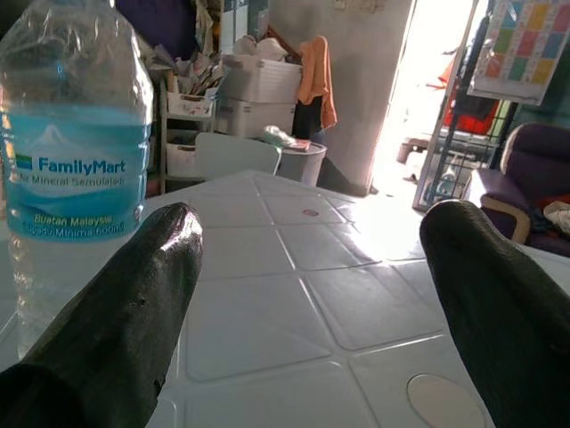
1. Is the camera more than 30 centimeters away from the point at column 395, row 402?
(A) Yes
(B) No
(B) No
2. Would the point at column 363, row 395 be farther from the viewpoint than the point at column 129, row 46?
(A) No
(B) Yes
(B) Yes
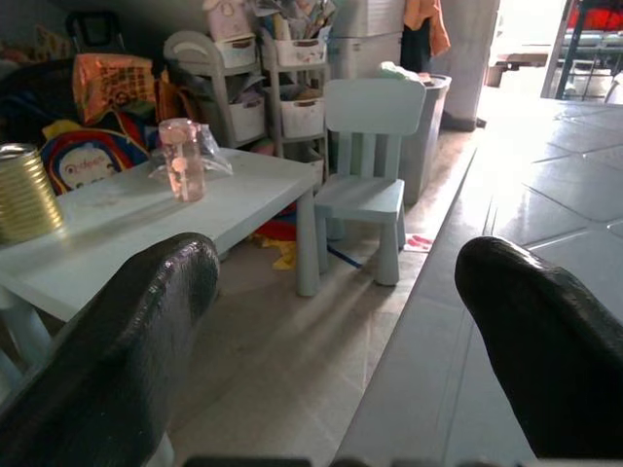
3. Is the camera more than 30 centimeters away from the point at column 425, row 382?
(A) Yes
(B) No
(B) No
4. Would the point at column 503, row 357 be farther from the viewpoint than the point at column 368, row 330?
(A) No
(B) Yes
(A) No
